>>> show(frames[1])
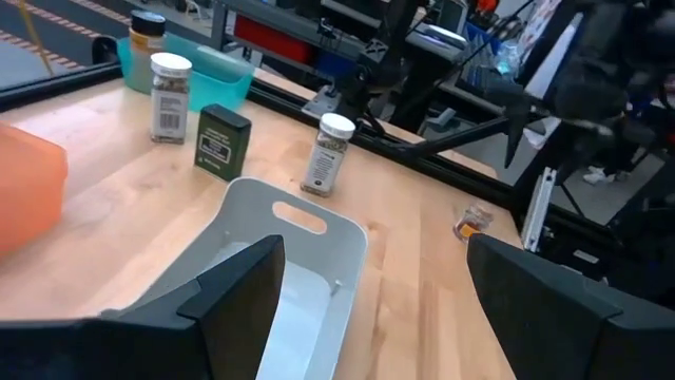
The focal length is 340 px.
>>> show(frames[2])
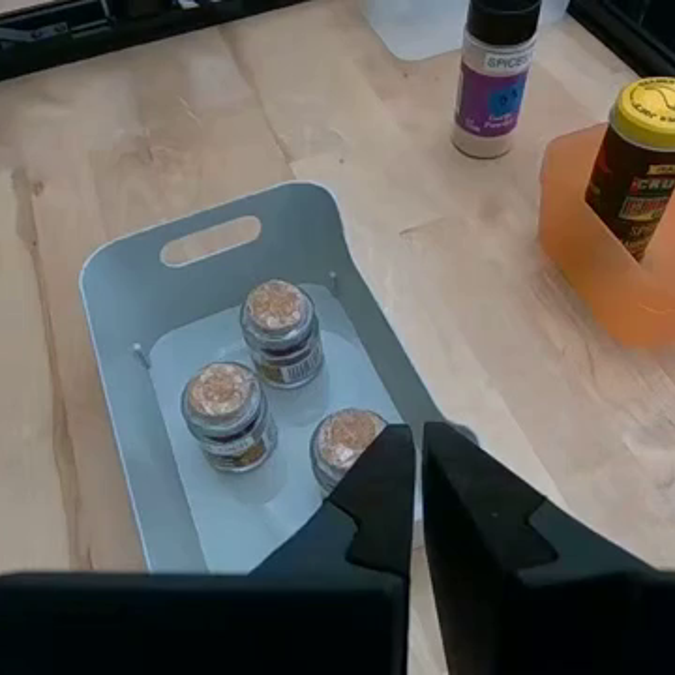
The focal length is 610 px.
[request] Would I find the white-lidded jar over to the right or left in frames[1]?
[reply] left
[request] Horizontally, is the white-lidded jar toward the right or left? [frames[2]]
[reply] left
